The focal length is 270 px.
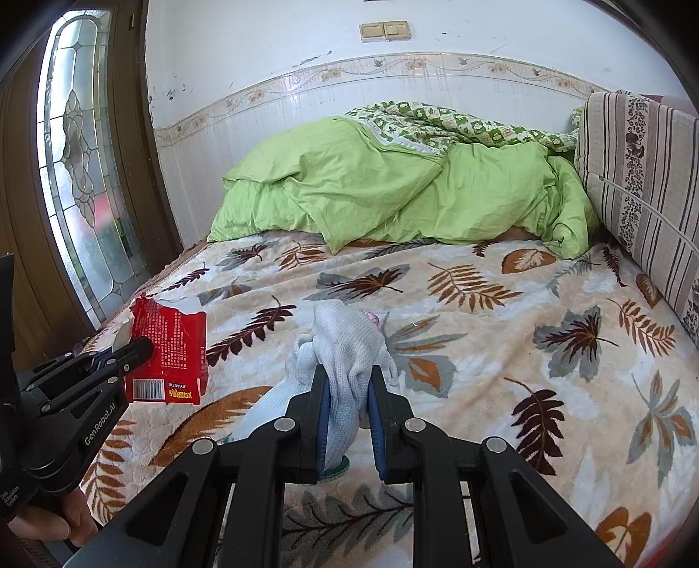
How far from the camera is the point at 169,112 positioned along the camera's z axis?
0.81 meters

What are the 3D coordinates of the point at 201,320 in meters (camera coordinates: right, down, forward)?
(-0.117, 0.015, 0.197)

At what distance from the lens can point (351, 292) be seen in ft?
1.42

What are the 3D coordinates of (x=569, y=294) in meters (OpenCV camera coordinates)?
(0.360, -0.012, 0.320)

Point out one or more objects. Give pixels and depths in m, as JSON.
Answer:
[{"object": "white knit glove", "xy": [345, 345], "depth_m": 0.115}]

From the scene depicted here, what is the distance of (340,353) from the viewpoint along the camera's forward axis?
0.11 m

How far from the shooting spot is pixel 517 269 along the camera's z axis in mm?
424

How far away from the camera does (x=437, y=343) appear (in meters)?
0.30

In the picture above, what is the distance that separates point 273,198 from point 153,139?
0.82 m

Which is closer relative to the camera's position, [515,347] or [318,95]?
[515,347]

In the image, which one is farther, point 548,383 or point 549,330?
point 549,330

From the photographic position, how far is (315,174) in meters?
0.59

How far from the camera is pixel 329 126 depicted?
2.054ft

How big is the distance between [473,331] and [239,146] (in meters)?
1.06

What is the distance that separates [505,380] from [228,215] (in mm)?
793

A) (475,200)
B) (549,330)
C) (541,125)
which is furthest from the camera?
(541,125)

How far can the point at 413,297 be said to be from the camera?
0.39 meters

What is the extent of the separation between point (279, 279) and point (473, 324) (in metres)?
0.34
